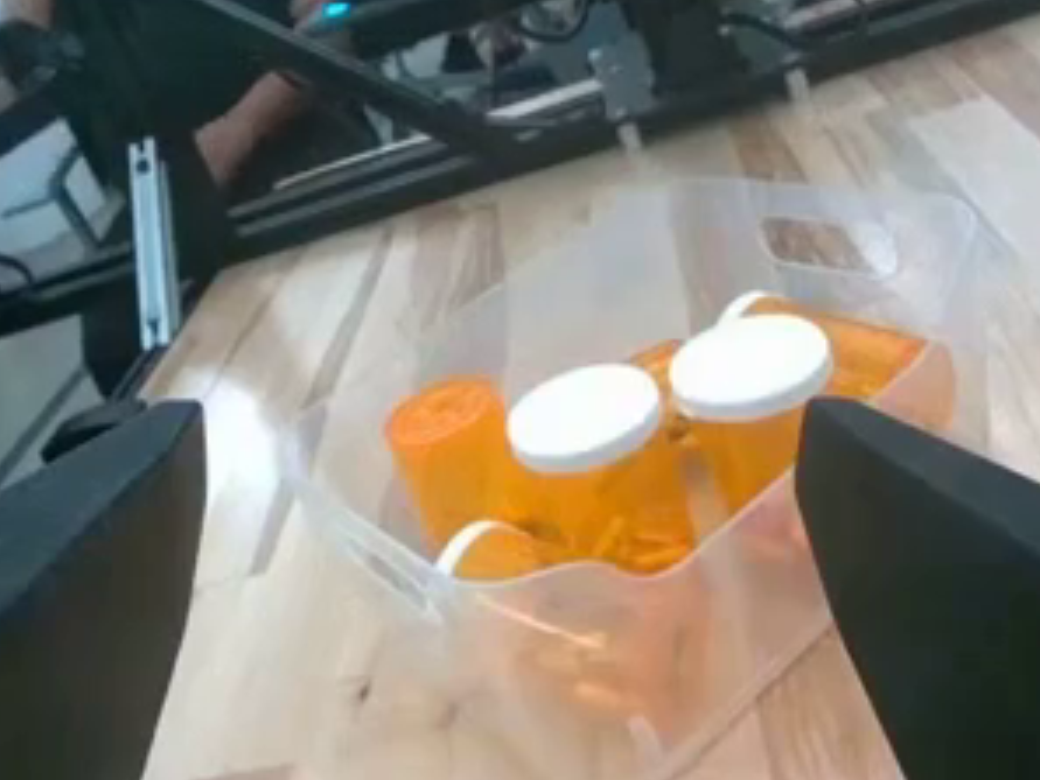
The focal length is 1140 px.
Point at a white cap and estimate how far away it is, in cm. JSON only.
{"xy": [583, 421], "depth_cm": 31.7}
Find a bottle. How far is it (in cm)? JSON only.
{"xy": [754, 365], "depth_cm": 31.2}
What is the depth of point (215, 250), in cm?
81.5
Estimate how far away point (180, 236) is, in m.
0.809
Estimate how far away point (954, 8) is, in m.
0.688
